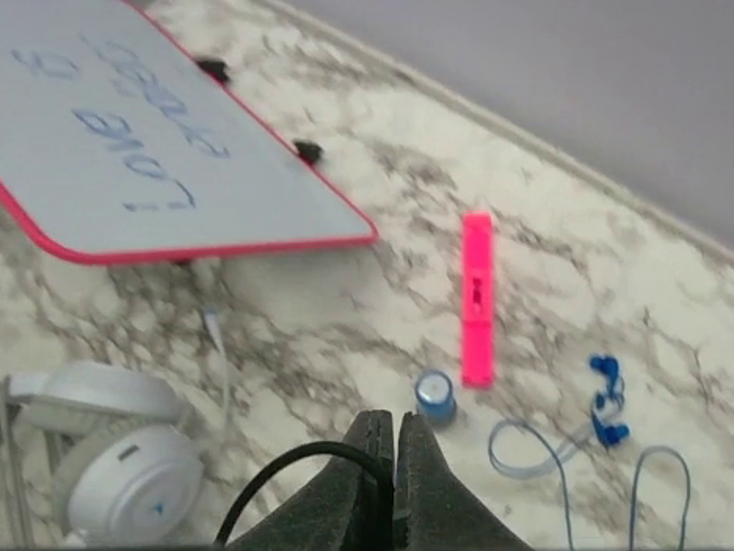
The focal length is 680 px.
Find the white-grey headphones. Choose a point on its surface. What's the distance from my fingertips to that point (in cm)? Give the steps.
Where the fingertips would meet: pixel (398, 427), depth ≈ 14.9 cm
White-grey headphones: pixel (107, 413), depth ≈ 47.7 cm
Forward = object depth − fingertip depth = 47.7 − 14.9 = 32.8 cm
Right of the fingertips ≈ -21.6 cm
Down from the fingertips ≈ 3.3 cm
Straight-line distance = √(forward² + right² + down²) = √(32.8² + (-21.6)² + 3.3²) = 39.4 cm
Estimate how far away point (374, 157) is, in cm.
66.1
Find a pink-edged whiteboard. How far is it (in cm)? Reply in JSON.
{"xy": [134, 167], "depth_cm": 46.5}
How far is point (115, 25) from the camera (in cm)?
65.2
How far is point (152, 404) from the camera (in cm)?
49.7
